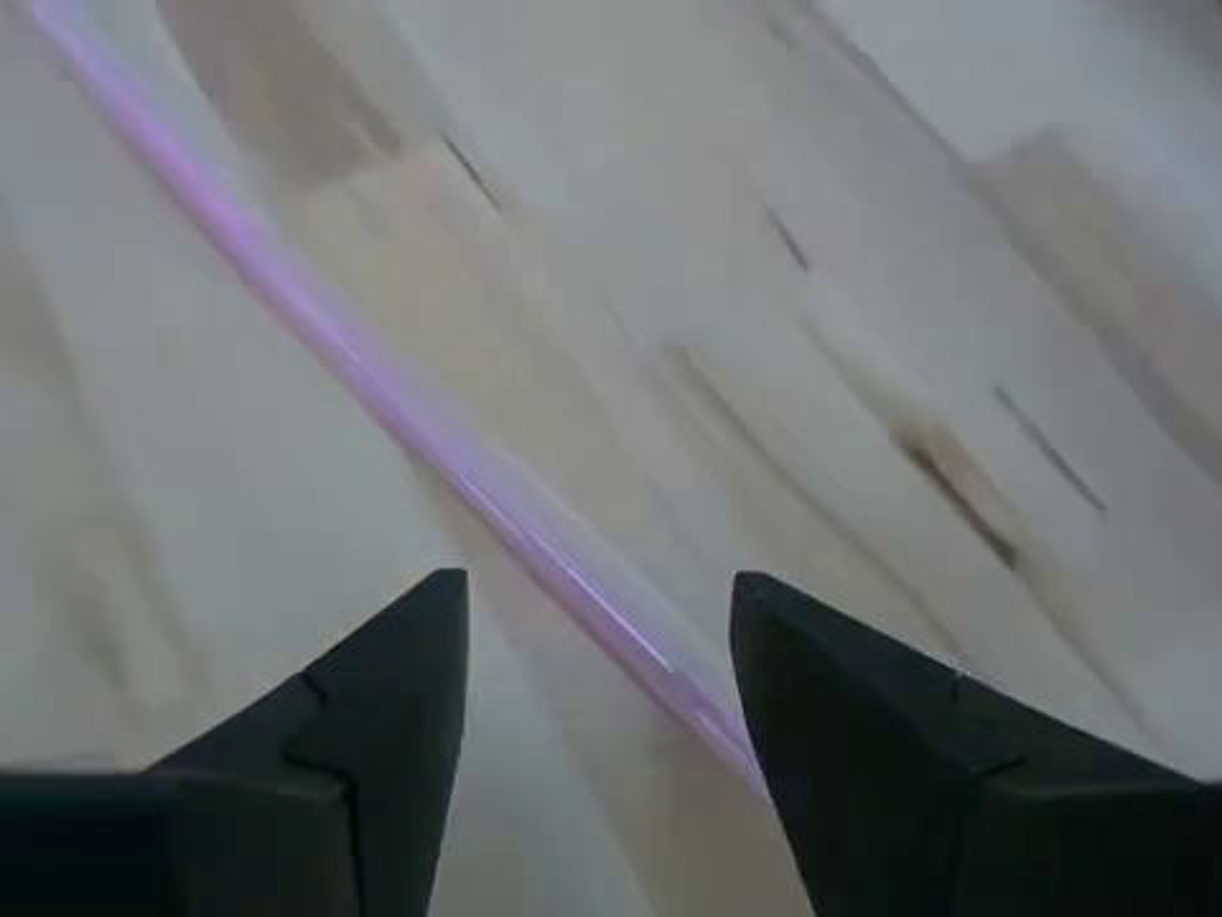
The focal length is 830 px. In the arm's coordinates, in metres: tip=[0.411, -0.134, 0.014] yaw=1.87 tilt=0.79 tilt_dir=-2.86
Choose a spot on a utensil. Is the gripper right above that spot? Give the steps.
Utensil: pixel (395, 406)
Where the gripper would land: (589, 637)
Error right in the image ≈ -0.033 m
Error up in the image ≈ 0.039 m
Image right, in the arm's axes = (cos(yaw), sin(yaw)) = (cos(1.87), sin(1.87)) = (-0.295, 0.956)
Image up, in the arm's axes = (-sin(yaw), cos(yaw)) = (-0.956, -0.295)
Move = error right × image right + error up × image up = -0.033 × (-0.295, 0.956) + 0.039 × (-0.956, -0.295) = (-0.028, -0.043) m
New position = tip + move = (0.411, -0.134) + (-0.028, -0.043) = (0.383, -0.177) m
Distance to move = √((-0.028)² + (-0.043)²) = 0.051 m
Lined up (within 0.02 m)? 0.051 ≥ 0.02, so no
